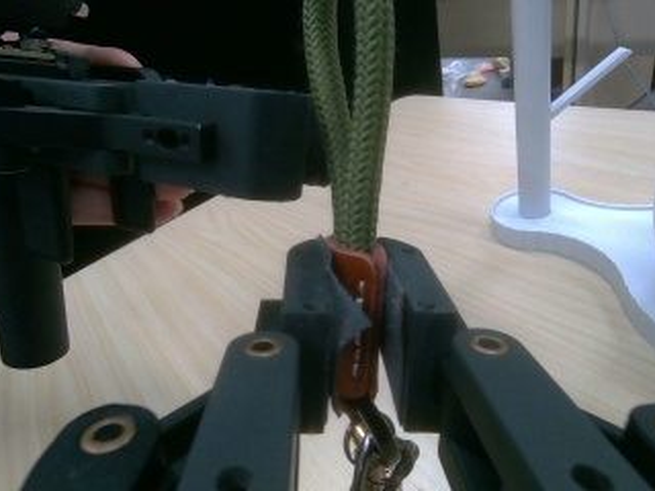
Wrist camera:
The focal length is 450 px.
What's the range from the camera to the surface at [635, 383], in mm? 210
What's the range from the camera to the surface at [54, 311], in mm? 196
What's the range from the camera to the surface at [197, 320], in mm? 329
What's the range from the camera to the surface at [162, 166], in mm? 105
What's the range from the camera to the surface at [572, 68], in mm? 1696
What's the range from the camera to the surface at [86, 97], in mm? 113
